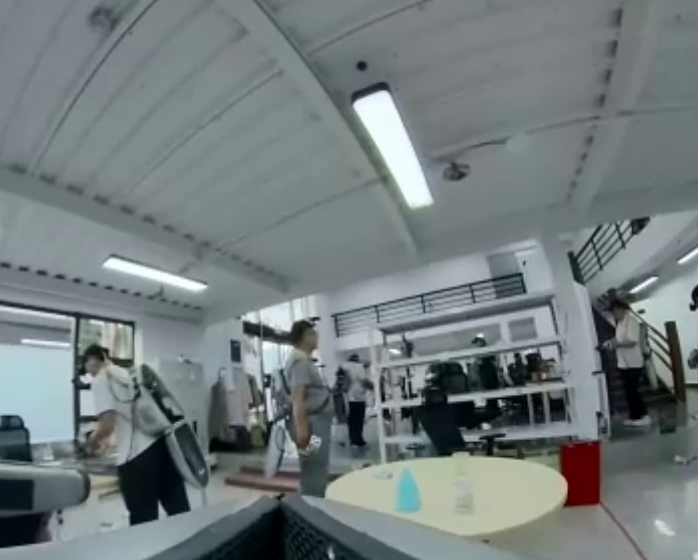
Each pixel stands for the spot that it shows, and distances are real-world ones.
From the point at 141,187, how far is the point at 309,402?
213.3 cm

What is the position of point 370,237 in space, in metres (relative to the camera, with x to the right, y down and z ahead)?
(0.246, -0.488, 3.635)

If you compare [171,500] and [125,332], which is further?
[125,332]

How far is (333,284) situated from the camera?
419.6 cm

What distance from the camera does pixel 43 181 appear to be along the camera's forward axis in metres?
1.577

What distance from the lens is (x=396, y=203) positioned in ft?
9.357

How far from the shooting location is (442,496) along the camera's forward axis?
0.952 meters

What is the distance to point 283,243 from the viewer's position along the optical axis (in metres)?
3.421

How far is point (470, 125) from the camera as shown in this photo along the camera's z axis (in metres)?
2.198

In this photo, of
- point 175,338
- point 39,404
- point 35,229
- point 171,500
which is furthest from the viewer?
point 175,338

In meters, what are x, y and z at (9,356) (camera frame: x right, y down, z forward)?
(-4.232, 0.713, 2.250)

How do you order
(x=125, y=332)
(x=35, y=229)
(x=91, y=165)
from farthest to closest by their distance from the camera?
(x=125, y=332), (x=35, y=229), (x=91, y=165)

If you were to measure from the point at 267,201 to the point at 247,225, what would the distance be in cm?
42.0

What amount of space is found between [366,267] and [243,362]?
118.66 inches

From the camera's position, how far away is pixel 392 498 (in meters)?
0.985

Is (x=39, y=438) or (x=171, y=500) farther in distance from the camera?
(x=39, y=438)

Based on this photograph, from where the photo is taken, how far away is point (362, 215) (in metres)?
3.156

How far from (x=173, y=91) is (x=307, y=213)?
1.645 metres

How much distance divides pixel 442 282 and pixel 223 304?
19.351ft

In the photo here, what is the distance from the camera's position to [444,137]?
2.300 meters

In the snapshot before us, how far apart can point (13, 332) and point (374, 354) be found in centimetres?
462.4

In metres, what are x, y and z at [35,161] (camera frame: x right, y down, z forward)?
(-2.067, -0.989, 1.419)

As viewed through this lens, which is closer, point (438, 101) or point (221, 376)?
point (438, 101)
